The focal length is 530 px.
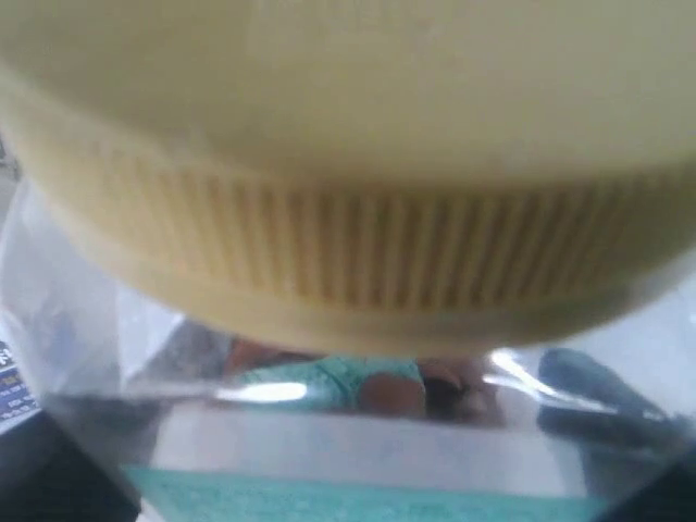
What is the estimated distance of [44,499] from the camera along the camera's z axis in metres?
0.062

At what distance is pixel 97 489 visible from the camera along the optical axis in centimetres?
6.6
